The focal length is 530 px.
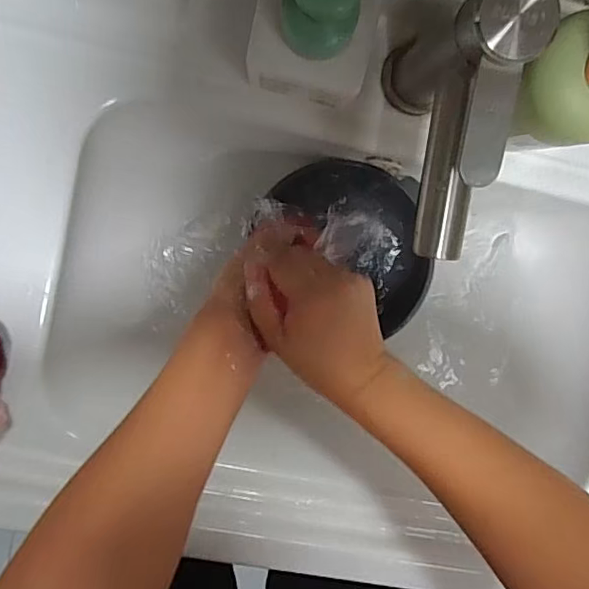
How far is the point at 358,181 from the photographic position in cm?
48.5

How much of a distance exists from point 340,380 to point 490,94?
0.631 ft

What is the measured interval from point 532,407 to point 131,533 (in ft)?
1.28

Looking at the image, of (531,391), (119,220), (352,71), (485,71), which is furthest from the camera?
(531,391)

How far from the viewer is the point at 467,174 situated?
26.0 centimetres

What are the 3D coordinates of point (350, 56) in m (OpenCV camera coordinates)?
(0.036, -0.151, 0.328)

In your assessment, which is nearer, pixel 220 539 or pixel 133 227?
pixel 220 539

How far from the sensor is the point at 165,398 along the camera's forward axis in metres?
0.33

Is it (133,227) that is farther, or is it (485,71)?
(133,227)

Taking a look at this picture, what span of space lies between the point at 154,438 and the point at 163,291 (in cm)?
21.5

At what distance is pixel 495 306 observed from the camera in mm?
539

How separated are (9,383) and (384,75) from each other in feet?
1.23

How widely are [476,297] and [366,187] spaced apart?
170mm

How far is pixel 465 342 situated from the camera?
1.801ft

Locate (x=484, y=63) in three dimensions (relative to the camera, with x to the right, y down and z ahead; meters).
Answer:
(0.090, -0.110, 0.243)

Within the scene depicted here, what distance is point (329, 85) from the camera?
33.6 centimetres

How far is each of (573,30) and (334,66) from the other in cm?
13.7

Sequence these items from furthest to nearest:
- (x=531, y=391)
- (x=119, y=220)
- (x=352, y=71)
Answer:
(x=531, y=391) > (x=119, y=220) > (x=352, y=71)

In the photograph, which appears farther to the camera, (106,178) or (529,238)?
(529,238)

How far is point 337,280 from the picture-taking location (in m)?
0.34

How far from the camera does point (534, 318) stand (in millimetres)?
518

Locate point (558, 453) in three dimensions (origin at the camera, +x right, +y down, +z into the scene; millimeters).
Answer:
(245, 147, 491)

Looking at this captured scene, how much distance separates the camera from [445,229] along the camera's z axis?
0.30 m
